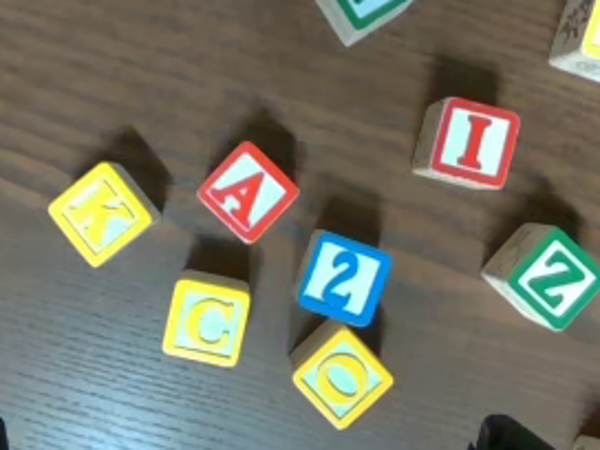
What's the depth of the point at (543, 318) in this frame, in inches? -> 11.3 in.
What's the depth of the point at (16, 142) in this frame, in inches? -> 11.6 in.
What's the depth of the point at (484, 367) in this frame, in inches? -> 12.5 in.
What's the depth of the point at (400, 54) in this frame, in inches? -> 12.1 in.
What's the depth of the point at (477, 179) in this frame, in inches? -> 11.1 in.
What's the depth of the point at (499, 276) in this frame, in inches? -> 11.7 in.
